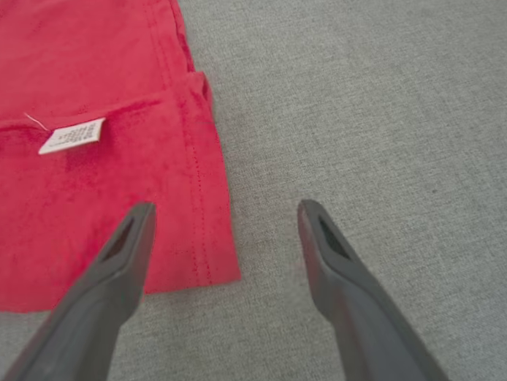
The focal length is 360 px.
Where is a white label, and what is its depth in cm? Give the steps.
Pixel: (83, 133)
Edges: (44, 143), (100, 129)
Span in pixels = sqrt((100 - 44)^2 + (143 - 129)^2) = 58 px
Physical span ≈ 3.0 cm
Depth = focal length * physical span / span in pixels = 360 * 3.0 / 58 = 18.6 cm
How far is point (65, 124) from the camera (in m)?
0.190
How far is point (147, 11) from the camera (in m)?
0.229
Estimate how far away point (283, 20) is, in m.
0.224
